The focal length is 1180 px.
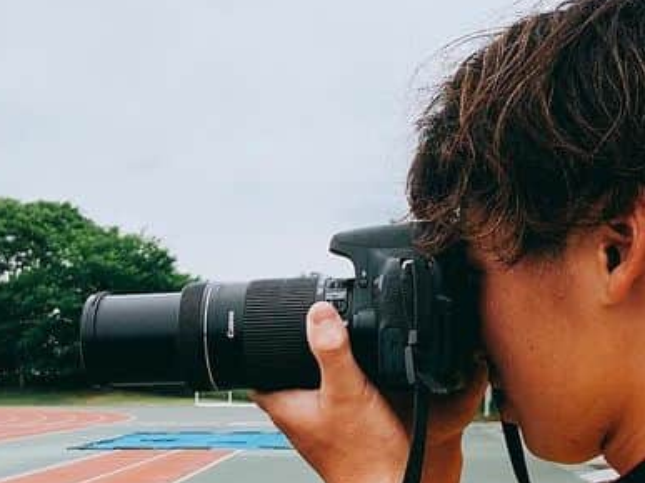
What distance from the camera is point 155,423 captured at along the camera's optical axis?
32563 mm

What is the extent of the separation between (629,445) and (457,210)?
0.23 m

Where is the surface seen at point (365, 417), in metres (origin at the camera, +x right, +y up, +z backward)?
(0.04, -0.16, -1.06)

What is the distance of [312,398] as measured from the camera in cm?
110

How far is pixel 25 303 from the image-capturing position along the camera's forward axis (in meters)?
58.9

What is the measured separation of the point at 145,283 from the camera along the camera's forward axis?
182 feet

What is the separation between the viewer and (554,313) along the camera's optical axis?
0.96 m

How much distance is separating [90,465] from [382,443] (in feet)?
57.5

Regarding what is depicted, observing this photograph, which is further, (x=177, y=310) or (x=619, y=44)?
(x=177, y=310)

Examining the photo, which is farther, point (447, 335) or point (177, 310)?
point (177, 310)

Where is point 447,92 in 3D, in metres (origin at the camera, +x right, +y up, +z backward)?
(0.10, 0.12, -1.00)

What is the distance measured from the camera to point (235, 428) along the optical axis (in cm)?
2927

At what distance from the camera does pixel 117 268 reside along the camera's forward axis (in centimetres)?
6249

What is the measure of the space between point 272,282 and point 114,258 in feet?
211

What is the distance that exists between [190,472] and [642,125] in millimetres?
16610

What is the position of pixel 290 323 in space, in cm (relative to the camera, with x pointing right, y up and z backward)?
(-3, -8, -121)

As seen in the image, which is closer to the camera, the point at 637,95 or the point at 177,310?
the point at 637,95

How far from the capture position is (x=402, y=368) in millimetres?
1030

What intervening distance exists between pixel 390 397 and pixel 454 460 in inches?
9.4

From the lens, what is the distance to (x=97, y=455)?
20.1 m

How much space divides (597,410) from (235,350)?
415 millimetres
